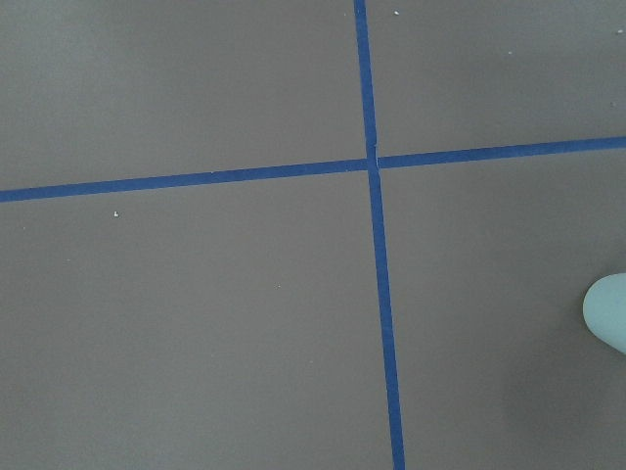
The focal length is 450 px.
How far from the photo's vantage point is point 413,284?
377 millimetres

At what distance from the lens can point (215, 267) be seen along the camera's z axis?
0.38 meters

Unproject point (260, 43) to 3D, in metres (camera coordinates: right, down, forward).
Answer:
(-0.045, -0.165, 0.386)

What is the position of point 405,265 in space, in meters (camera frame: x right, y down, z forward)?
(0.076, 0.023, 0.378)

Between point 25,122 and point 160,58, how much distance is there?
0.13 m

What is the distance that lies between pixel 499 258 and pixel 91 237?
0.34m

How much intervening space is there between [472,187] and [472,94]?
0.255ft

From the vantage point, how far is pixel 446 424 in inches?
14.72

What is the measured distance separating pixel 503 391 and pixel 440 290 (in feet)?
0.32

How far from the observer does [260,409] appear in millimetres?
379

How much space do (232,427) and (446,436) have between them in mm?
177

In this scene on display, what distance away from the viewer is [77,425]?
38.3cm

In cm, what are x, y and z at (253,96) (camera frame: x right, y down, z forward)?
(-5.0, -12.0, 38.5)

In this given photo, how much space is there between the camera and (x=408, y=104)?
38.1 cm

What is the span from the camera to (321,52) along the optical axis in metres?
0.38

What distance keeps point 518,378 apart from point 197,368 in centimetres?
26.6

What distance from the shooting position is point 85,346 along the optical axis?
0.39m

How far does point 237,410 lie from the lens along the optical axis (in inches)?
14.94
